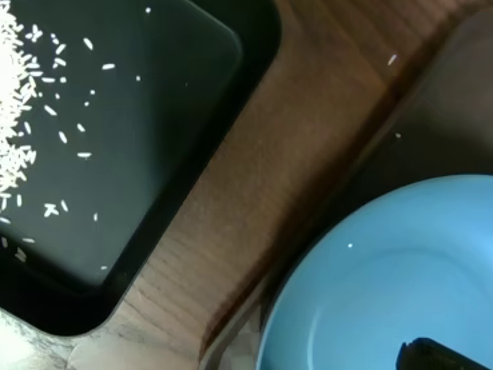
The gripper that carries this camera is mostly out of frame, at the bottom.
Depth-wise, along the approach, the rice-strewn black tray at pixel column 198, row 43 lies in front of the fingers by 17 cm.
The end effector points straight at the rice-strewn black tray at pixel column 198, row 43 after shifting 0 cm to the right and 5 cm up.
